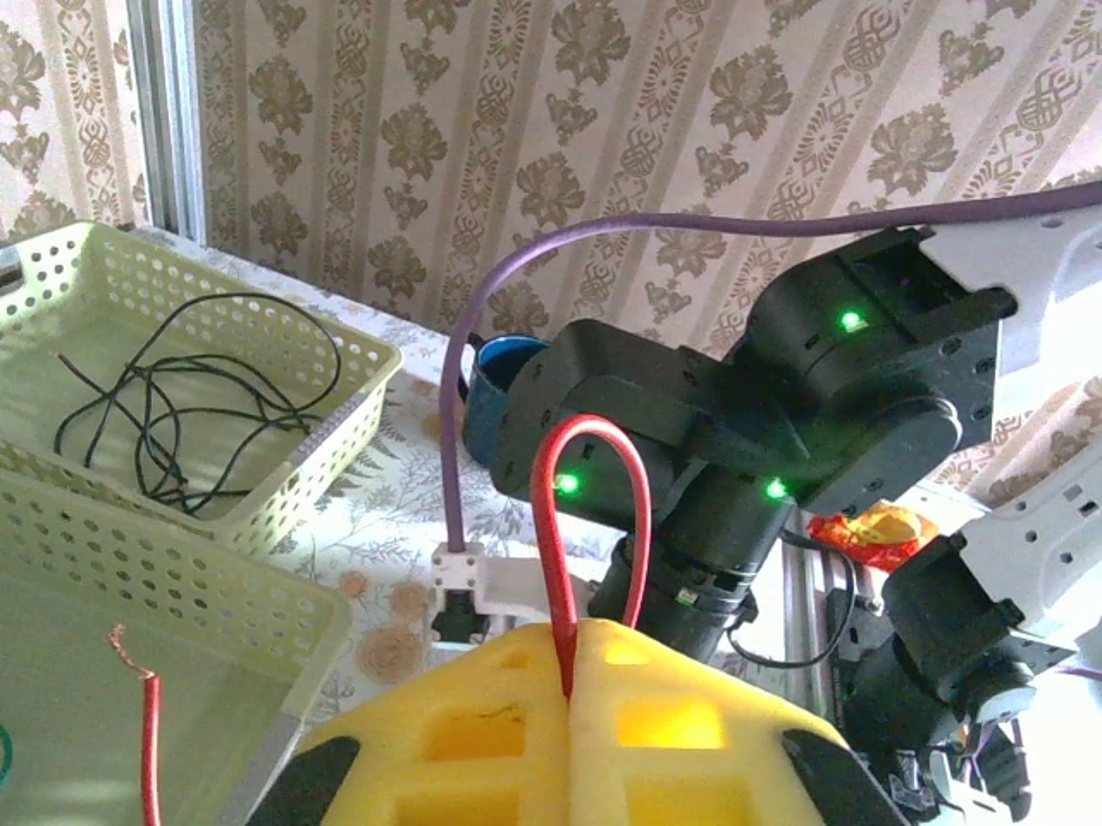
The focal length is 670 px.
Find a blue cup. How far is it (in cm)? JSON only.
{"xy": [500, 357], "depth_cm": 55.5}
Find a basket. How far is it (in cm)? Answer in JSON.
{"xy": [93, 288], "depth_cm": 54.8}
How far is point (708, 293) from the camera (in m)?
0.650
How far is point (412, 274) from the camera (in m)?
0.725
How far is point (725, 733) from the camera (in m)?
0.065
